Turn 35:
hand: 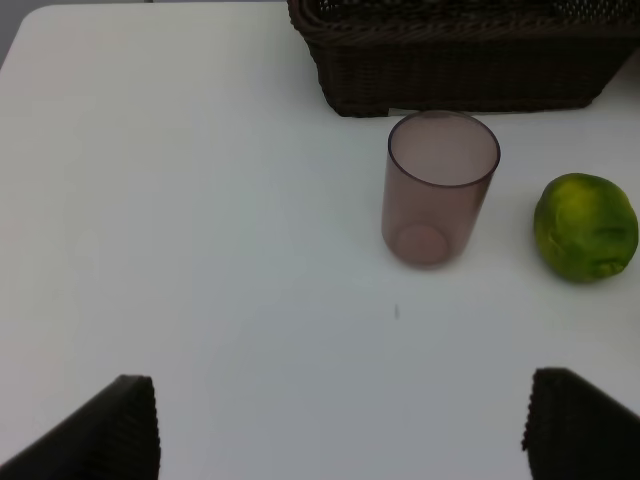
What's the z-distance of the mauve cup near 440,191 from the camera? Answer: 14.1 in
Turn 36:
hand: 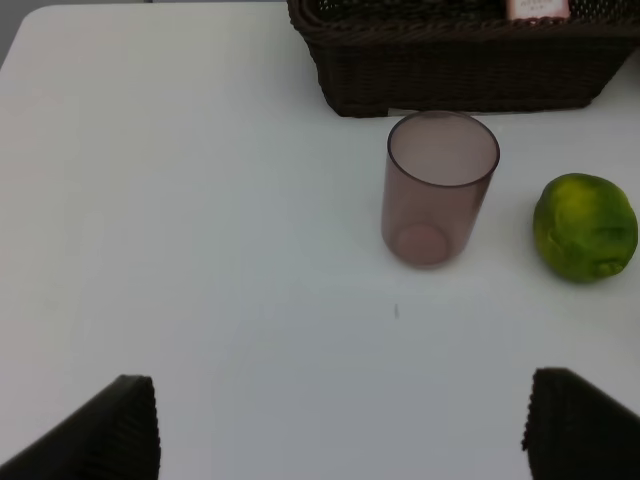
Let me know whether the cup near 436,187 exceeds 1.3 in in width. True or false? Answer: true
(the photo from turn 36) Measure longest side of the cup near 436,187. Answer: 4.3 in
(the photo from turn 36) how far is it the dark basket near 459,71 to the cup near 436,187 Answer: 6.7 in
